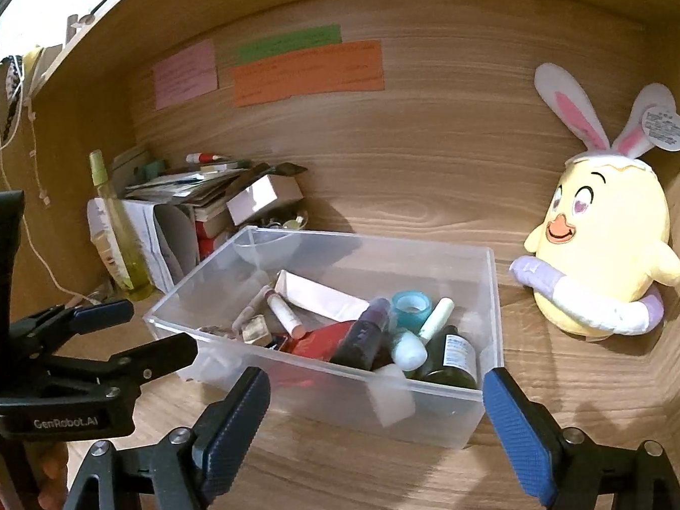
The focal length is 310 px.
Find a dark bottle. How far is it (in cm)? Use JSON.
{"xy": [359, 348], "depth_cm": 19.8}
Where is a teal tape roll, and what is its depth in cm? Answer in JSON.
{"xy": [411, 305], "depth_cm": 30.4}
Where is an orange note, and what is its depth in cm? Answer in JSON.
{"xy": [336, 67], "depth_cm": 29.3}
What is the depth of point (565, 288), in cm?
20.7
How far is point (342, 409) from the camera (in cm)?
19.1
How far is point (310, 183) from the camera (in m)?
0.390
